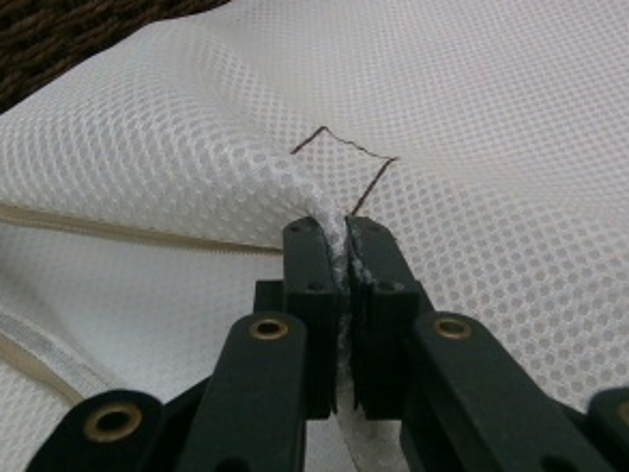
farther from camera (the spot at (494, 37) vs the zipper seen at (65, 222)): The spot at (494, 37)
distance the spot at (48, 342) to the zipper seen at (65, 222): 3.4 centimeters
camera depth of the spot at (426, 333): 7.3 centimeters
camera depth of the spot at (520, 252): 12.8 centimeters
